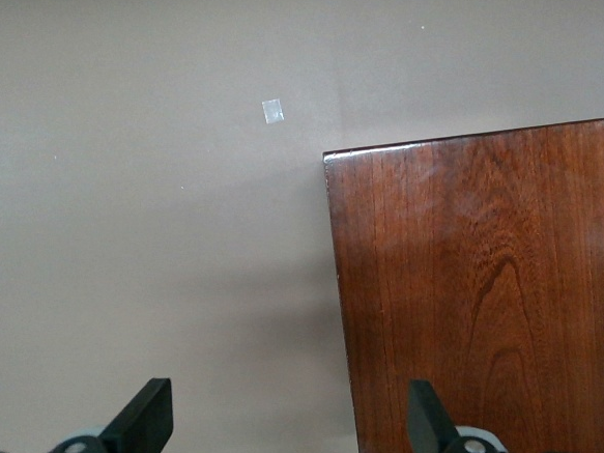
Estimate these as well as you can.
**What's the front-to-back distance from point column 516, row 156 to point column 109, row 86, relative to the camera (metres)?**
0.213

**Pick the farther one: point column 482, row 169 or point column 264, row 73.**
point column 264, row 73

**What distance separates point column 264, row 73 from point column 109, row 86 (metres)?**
0.215

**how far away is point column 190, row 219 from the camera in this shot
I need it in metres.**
0.579

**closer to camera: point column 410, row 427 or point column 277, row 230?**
point column 410, row 427

